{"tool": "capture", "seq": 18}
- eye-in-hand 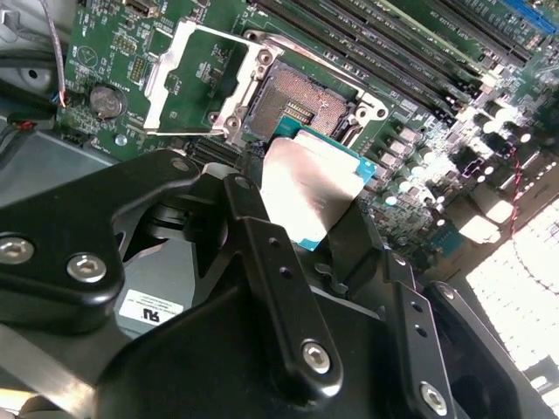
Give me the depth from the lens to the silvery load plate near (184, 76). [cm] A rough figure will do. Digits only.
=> 22
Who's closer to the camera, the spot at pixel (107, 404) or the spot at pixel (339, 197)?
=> spot at pixel (107, 404)
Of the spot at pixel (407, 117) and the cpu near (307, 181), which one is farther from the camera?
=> spot at pixel (407, 117)
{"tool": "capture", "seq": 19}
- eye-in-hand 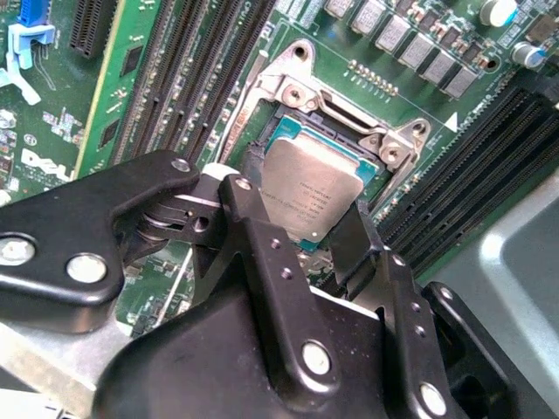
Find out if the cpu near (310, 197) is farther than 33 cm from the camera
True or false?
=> false
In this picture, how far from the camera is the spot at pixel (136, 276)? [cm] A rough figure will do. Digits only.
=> 19
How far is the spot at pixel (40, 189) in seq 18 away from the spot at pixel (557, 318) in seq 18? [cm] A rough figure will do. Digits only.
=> 30
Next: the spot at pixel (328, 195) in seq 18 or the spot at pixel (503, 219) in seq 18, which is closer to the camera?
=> spot at pixel (328, 195) in seq 18
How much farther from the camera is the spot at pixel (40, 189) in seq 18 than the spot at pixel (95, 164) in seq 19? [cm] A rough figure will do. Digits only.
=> 7
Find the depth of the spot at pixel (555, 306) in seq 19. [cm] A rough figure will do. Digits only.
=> 13
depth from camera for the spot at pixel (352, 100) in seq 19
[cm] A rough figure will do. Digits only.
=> 13
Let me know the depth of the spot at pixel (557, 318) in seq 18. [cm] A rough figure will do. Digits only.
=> 19
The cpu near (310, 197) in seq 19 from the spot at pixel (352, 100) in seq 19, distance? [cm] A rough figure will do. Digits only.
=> 4
